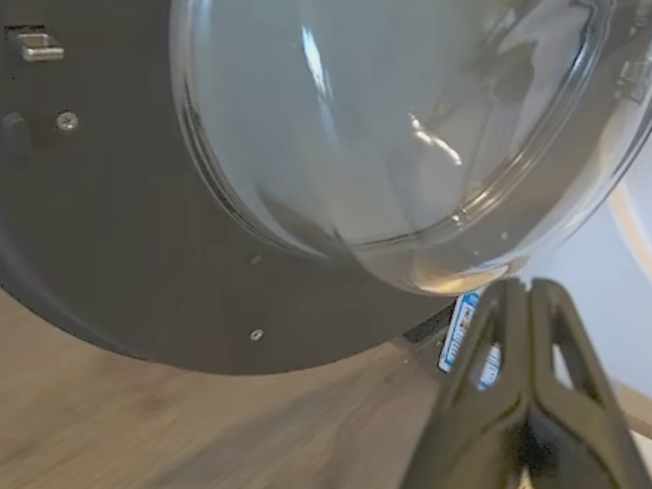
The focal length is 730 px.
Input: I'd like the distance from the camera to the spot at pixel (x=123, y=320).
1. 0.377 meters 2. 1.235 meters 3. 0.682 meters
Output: 1. 0.377 meters
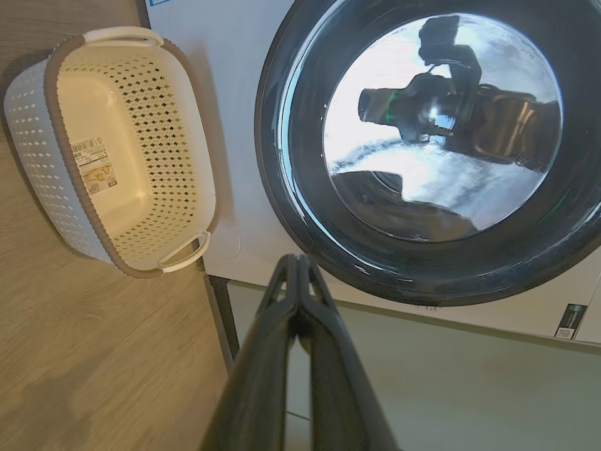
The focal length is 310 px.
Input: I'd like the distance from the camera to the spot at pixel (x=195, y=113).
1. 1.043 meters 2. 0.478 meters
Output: 2. 0.478 meters
